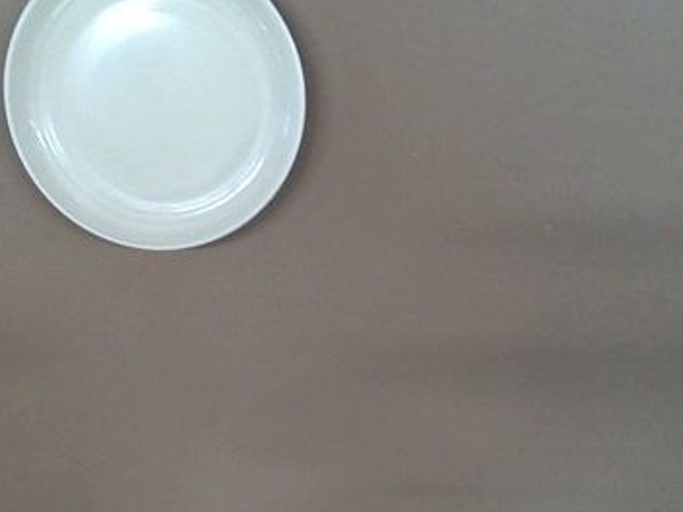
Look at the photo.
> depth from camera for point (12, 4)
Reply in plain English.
In this image, the depth of point (12, 4) is roughly 0.493 m.
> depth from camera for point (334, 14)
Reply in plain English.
In this image, the depth of point (334, 14) is roughly 0.507 m.
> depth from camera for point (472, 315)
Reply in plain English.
In this image, the depth of point (472, 315) is roughly 0.569 m.
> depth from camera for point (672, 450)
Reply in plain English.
In this image, the depth of point (672, 450) is roughly 0.607 m.
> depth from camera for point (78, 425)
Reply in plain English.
In this image, the depth of point (78, 425) is roughly 0.580 m.
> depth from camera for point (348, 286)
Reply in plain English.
In this image, the depth of point (348, 286) is roughly 0.558 m.
